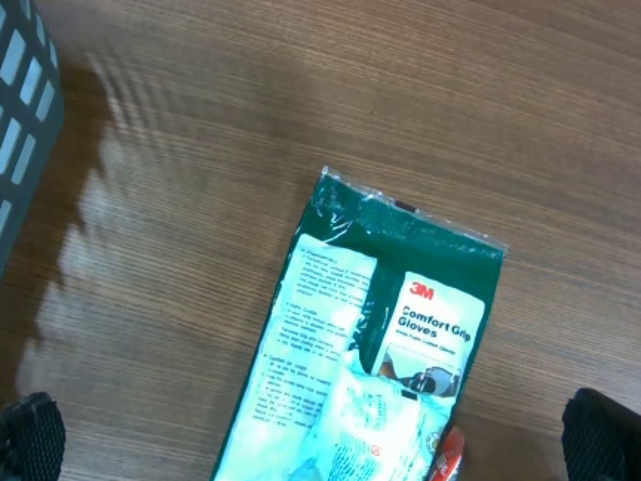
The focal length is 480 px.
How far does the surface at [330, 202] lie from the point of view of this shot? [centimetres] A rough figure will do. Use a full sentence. The surface at [330, 202] has a depth from the camera of 31 cm.
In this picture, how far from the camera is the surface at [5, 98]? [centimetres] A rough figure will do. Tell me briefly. The depth of the surface at [5, 98] is 21 cm.
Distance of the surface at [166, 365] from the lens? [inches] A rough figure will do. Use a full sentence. Relative to the camera, the surface at [166, 365] sits at a depth of 11 in.
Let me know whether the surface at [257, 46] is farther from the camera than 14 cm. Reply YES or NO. YES
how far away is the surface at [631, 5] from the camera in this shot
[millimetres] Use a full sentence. The estimated depth of the surface at [631, 5] from the camera is 380 mm.
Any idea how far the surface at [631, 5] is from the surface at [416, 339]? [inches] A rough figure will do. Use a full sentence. A straight line from the surface at [631, 5] to the surface at [416, 339] would be 12 in long.
